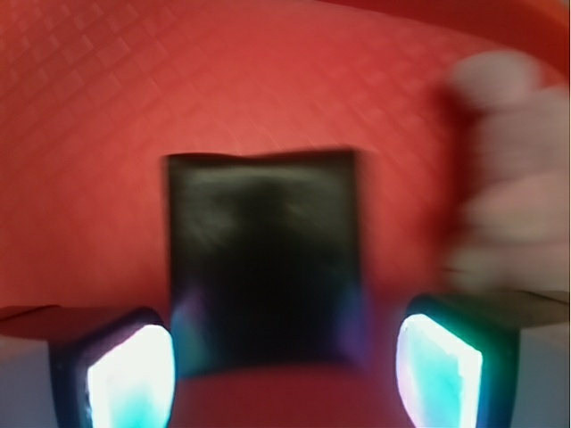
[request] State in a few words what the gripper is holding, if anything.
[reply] Nothing; it's open
[request] how far away is the orange tray seen at [107, 107] from the camera in this shot
I need it in m. Just the number.
[reply] 0.092
[request] What's the range from the camera to the spot at [50, 254] in m? Just the number.
[reply] 0.090
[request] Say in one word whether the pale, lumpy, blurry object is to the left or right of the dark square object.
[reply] Right
[request] If I'm looking through this camera, how far away is the spot at [36, 267] in m? Just the number.
[reply] 0.089
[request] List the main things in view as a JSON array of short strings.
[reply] ["black square object", "red textured surface", "pale lumpy object", "two gripper fingertips"]
